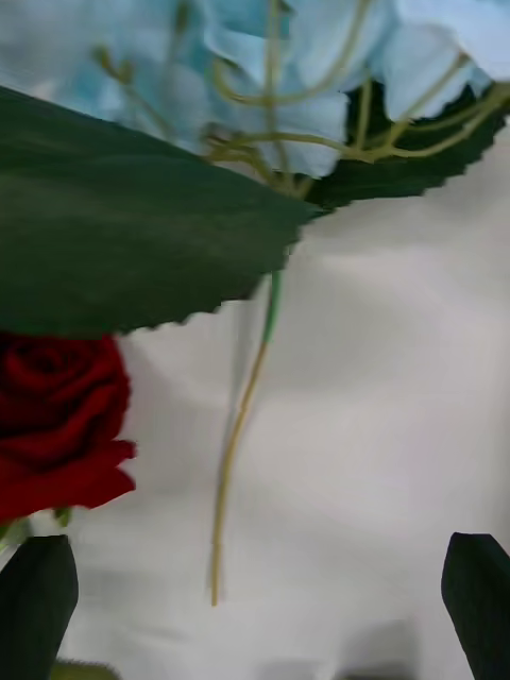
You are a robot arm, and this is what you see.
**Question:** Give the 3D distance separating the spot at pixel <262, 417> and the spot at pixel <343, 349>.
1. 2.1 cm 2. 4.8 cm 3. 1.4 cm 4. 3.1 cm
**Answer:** 2

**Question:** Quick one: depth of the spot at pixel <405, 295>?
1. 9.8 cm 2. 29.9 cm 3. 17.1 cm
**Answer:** 3

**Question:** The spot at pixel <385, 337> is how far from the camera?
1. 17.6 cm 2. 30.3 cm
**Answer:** 1

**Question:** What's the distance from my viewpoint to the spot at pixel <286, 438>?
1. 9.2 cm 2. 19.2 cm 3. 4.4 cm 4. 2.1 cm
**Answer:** 2

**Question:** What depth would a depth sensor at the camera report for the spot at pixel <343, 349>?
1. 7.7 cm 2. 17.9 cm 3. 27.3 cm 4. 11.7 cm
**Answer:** 2

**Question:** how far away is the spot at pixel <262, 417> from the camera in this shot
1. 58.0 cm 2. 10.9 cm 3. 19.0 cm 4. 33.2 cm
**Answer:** 3

